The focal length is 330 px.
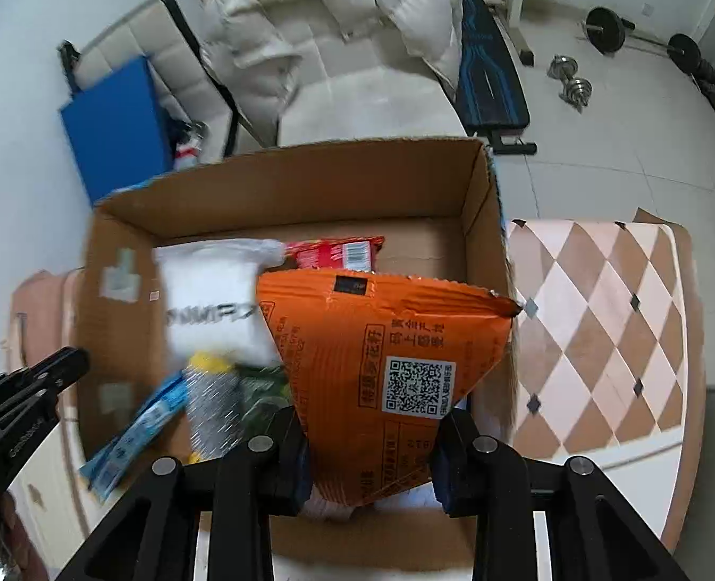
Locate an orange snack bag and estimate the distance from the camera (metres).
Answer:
(390, 362), 0.080 metres

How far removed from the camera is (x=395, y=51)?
2.012ft

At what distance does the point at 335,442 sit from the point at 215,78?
84.5 centimetres

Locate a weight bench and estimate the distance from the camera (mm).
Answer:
[486,80], 935 mm

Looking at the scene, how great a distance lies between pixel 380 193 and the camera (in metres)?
0.234

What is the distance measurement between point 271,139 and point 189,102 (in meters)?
0.265

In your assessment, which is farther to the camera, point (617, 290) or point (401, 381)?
point (617, 290)

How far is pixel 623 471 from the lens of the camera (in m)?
0.197

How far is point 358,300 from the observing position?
82mm

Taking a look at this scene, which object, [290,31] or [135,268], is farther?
[290,31]

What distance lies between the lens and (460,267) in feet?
0.836

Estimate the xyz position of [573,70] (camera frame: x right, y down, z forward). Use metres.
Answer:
(0.908, -0.955, 0.936)

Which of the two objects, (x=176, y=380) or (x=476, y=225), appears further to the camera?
(x=176, y=380)

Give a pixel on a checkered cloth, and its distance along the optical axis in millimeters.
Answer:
(603,330), 230 millimeters

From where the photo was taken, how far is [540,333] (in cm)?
24.2

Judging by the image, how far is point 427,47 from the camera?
1.812 feet

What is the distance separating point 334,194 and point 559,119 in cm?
125.6

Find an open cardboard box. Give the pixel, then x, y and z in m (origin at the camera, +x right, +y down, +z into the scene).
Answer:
(294, 192), at (-0.047, -0.073, 0.233)

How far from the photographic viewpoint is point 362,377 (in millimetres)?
80

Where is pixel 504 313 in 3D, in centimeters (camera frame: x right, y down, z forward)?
(3.7, 0.6, 7.7)

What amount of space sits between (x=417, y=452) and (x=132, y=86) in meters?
0.884
